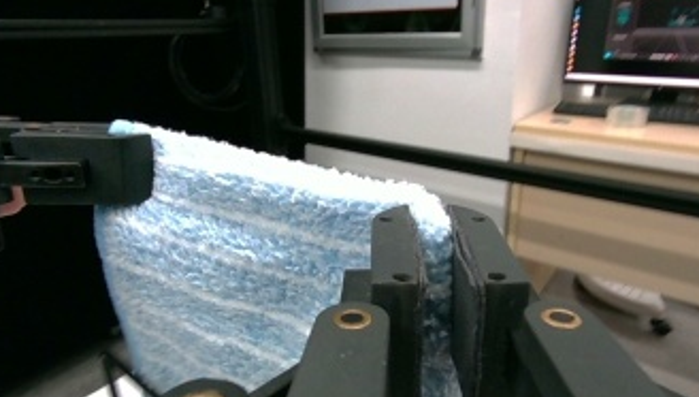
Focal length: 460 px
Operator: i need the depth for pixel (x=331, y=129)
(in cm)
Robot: 172.3 centimetres from the camera.
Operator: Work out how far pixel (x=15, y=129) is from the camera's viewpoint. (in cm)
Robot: About 18.0 centimetres.
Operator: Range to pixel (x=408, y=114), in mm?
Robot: It's roughly 1490 millimetres from the lens.
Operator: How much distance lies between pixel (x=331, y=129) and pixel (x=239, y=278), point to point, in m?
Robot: Estimated: 1.607 metres.
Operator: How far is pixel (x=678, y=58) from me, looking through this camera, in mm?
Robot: Estimated at 1309 millimetres.
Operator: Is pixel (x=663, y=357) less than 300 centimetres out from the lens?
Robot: yes
